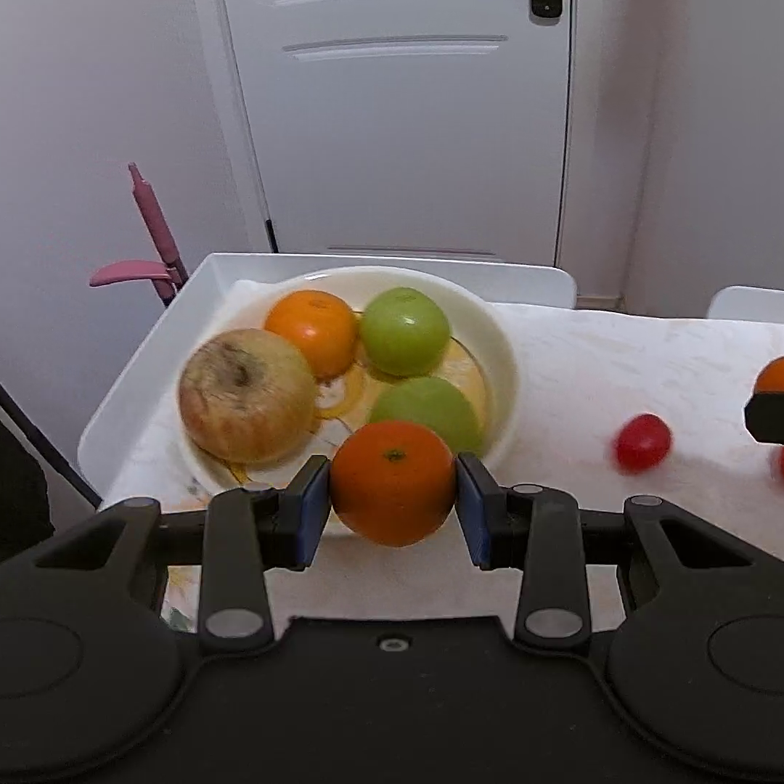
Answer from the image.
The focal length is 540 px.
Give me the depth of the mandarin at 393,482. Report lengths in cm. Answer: Approx. 13 centimeters
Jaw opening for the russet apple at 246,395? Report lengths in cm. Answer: Approx. 7 centimeters
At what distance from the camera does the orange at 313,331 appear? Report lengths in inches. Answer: Approx. 12 inches
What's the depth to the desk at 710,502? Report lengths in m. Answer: Approx. 0.25 meters
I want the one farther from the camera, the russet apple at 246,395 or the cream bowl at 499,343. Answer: The cream bowl
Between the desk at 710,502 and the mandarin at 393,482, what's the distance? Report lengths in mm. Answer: Approx. 219 millimeters
